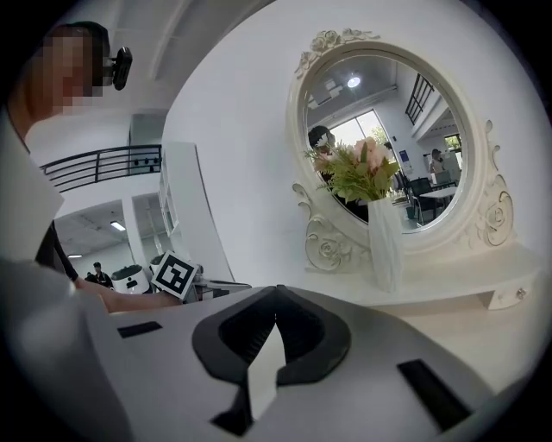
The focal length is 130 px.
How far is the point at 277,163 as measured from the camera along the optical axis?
468 millimetres

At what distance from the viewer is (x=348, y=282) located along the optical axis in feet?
1.057

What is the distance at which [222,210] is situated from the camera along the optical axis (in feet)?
2.653

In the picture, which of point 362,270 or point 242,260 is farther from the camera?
point 242,260

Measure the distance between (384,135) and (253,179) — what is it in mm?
503

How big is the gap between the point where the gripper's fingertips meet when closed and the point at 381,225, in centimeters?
23.8

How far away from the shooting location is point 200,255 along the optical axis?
81.0cm

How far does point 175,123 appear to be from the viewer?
1.240 metres

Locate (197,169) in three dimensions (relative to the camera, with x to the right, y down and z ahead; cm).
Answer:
(-63.2, -41.0, 89.6)

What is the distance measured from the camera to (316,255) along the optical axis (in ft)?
1.353

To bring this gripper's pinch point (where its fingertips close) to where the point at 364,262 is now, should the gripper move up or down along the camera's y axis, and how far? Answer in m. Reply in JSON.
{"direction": "down", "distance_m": 0.066}

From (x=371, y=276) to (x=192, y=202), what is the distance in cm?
106.1

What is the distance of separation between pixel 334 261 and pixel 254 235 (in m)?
0.403

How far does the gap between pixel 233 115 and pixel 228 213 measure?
55.3 cm

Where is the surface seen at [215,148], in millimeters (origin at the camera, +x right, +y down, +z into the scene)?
(-391, -459, 716)

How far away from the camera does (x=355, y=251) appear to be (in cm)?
33.6

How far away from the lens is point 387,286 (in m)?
0.220

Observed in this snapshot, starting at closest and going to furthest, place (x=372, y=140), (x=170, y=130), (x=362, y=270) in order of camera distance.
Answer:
(x=372, y=140)
(x=362, y=270)
(x=170, y=130)

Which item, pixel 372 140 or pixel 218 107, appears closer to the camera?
pixel 372 140

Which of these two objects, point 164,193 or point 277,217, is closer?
point 277,217

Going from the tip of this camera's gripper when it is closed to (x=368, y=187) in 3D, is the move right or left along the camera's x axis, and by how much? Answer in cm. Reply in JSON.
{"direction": "right", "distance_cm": 18.7}

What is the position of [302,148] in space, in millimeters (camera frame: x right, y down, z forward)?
(74, -214, 351)

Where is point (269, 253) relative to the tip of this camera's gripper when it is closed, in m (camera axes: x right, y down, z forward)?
(-0.030, 0.101, 0.510)

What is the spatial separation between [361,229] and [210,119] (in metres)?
1.042

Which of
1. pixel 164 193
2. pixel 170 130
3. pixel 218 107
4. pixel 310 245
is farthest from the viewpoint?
pixel 170 130

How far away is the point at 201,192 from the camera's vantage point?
0.900 metres

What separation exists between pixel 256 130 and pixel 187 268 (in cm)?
55.7
